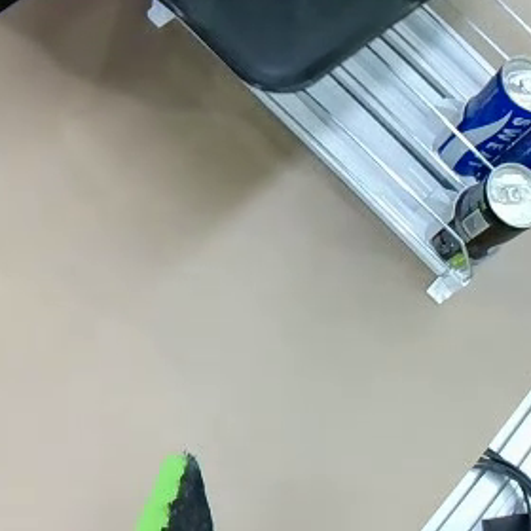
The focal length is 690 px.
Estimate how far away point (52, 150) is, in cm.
54.2
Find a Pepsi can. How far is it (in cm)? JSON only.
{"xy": [516, 99], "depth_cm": 50.8}
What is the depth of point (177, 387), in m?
0.521
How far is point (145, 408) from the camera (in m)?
0.510
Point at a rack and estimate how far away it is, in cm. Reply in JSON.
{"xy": [376, 118], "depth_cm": 62.5}
